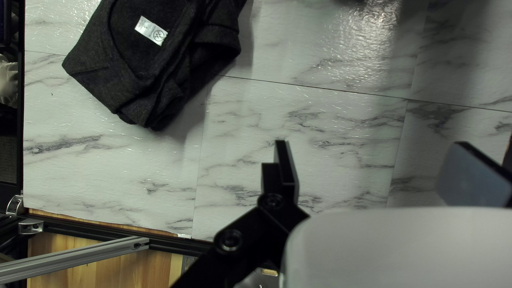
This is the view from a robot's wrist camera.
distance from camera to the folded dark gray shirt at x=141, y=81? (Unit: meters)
0.368 m
